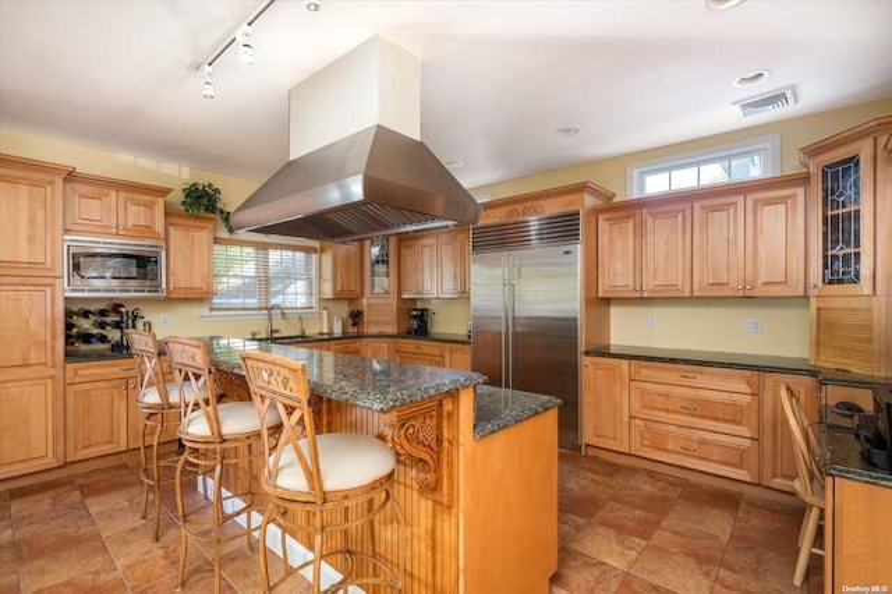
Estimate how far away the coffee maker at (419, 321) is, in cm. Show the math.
Opposite edges: (419, 307), (419, 336)
Real size ≈ 37.3 cm
Size in the image = 336 − 307 = 29 px
Focal length ≈ 420 px
Depth = focal length × real size ÷ size in the image = 420 × 37.3 ÷ 29 = 540.2 cm
